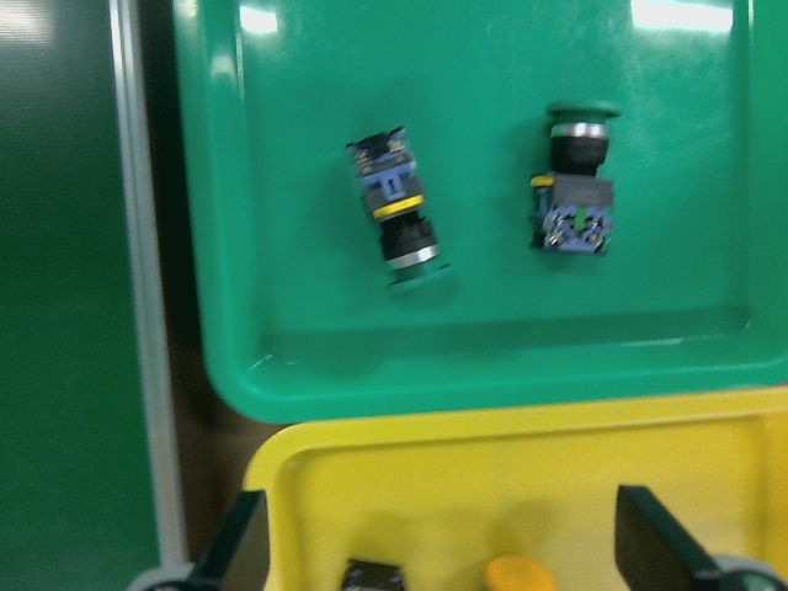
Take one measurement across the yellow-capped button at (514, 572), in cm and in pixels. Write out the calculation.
Actual size ≈ 3.6 cm
Edge pixels: (485, 572), (549, 572)
Apparent size = 549 - 485 = 64 px
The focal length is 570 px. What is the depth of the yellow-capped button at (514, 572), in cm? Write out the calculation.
Depth = focal length × actual size / apparent size = 570 × 3.6 / 64 = 32.1 cm
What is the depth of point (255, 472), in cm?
28.7
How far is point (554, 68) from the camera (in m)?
0.310
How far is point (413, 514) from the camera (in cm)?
32.6
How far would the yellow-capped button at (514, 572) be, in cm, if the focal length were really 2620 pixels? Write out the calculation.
Depth = focal length × actual size / apparent size = 2620 × 3.6 / 64 = 147.4 cm
